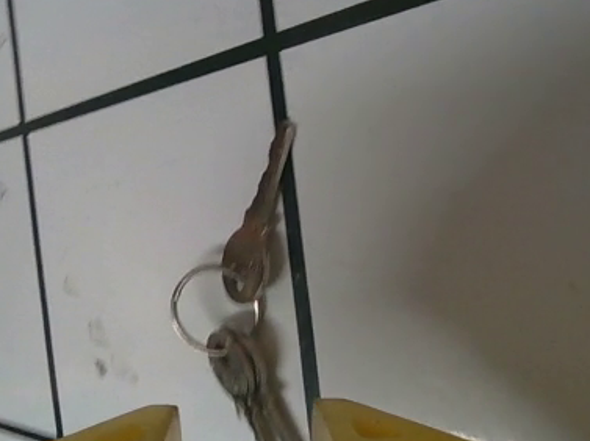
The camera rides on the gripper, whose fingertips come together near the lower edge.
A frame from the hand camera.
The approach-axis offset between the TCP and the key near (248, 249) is 1.9in.
